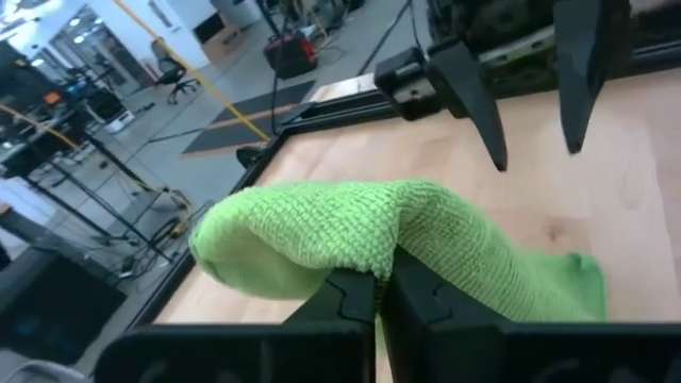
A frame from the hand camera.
Tell me which of pixel column 19, row 128 and pixel column 114, row 202 is more distant from the lens.
That would be pixel column 114, row 202.
Tell me which of pixel column 53, row 40 and pixel column 419, row 338 is more distant from the lens.
That would be pixel column 53, row 40.
Tell me which of pixel column 575, row 272 and pixel column 277, row 39 is more distant from the lens.
That would be pixel column 277, row 39.
Calculate the distance from pixel column 277, row 39 to pixel column 19, row 128.
2.34 m
